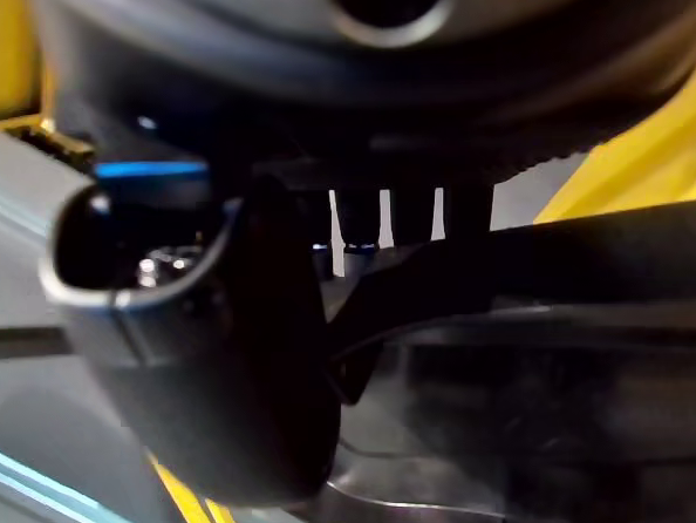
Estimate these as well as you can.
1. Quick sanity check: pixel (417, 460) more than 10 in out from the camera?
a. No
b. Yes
a. No
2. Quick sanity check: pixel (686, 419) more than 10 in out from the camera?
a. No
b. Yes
a. No
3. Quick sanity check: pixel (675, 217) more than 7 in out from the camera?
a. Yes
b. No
b. No
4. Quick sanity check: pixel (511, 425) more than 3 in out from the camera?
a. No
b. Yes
b. Yes
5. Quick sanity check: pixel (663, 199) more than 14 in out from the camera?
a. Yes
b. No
b. No
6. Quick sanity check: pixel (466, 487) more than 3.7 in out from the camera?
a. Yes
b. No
a. Yes
